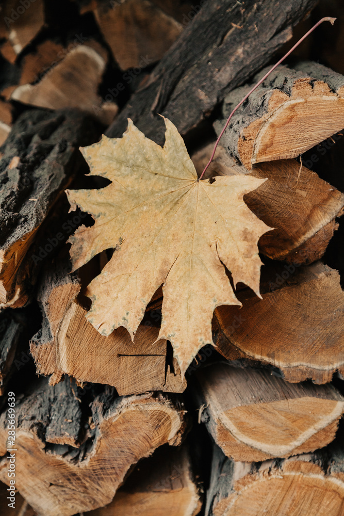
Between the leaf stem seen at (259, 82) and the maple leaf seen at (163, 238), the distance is 5 inches.
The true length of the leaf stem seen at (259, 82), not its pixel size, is 5 inches.
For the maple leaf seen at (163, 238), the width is 6 inches.
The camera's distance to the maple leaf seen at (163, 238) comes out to 12 inches.
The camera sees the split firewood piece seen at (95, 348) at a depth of 13 inches.
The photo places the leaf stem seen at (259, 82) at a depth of 12 inches.
